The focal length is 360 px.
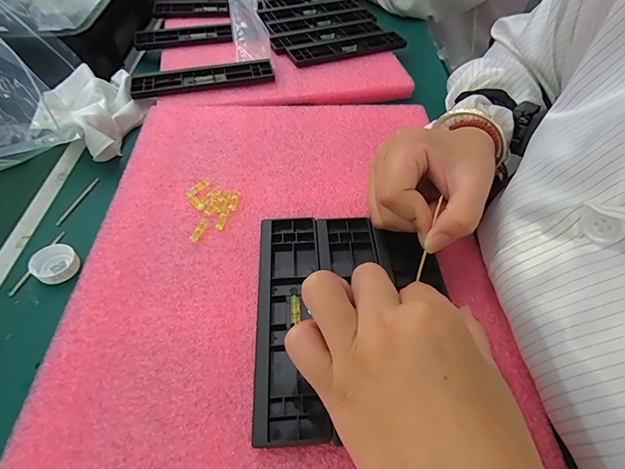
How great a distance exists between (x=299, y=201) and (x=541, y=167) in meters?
0.179

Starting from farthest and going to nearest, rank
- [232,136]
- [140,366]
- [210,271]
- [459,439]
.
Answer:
[232,136] > [210,271] > [140,366] > [459,439]

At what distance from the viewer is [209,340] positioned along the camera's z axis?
23.4cm

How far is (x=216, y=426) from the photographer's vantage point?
0.201 metres

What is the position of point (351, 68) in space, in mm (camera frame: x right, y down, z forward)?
(50, -208, 465)

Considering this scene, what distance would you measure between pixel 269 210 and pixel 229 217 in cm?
3.3

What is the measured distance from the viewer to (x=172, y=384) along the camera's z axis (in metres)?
0.216

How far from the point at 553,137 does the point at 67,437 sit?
34.2 cm

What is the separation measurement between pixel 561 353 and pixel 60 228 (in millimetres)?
378

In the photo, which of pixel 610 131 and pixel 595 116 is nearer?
pixel 610 131

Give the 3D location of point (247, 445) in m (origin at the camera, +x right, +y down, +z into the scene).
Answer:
(-0.035, 0.114, 0.194)

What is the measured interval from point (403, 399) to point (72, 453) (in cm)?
18.0

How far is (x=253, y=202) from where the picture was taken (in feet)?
1.029

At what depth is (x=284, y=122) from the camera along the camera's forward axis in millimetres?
387

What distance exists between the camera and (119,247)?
0.284m

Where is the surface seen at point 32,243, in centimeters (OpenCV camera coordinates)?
(-22.8, 0.7, 30.5)

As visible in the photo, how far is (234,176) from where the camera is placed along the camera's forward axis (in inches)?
13.16

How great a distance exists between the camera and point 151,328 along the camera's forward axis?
0.786 feet

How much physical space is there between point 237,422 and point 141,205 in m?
0.197

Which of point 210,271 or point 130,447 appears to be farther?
point 210,271

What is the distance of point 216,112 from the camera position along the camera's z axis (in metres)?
0.398

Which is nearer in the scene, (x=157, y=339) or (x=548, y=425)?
(x=548, y=425)

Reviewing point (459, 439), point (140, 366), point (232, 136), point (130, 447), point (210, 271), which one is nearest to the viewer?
point (459, 439)
